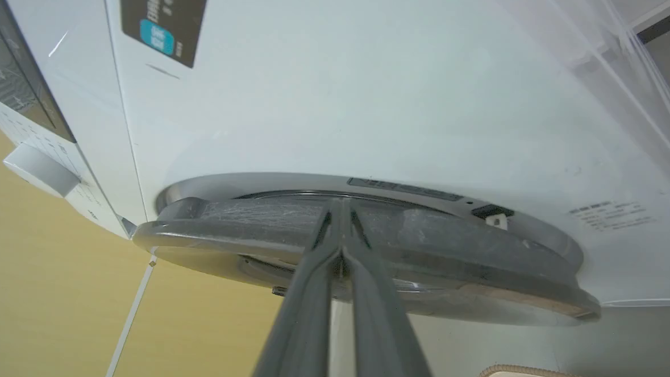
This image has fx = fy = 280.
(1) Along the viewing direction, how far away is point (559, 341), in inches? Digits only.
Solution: 20.4
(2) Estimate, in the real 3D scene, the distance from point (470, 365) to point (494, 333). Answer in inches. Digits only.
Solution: 4.1
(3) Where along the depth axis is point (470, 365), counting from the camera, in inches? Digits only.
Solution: 25.7
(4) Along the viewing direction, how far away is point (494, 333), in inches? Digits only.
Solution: 24.7
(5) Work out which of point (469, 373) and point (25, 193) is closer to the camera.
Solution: point (469, 373)
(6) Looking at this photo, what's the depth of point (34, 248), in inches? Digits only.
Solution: 29.4
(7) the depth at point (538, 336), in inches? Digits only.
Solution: 21.8
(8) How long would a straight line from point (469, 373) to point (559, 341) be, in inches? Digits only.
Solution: 9.0
